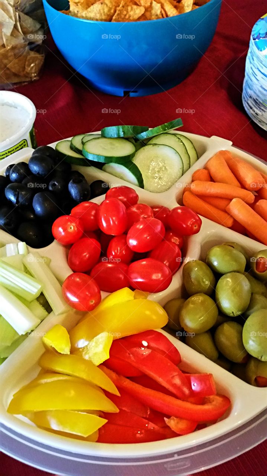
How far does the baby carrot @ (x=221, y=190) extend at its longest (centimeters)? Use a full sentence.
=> The estimated length of the baby carrot @ (x=221, y=190) is 5.5 cm.
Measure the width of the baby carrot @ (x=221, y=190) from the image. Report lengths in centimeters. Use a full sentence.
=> The physical width of the baby carrot @ (x=221, y=190) comes out to 1.2 cm.
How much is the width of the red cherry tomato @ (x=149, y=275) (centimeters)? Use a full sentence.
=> To grasp the red cherry tomato @ (x=149, y=275), the gripper must open about 2.4 cm.
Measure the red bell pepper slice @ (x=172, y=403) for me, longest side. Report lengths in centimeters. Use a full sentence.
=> In the real world, the longest dimension of the red bell pepper slice @ (x=172, y=403) is about 8.4 cm.
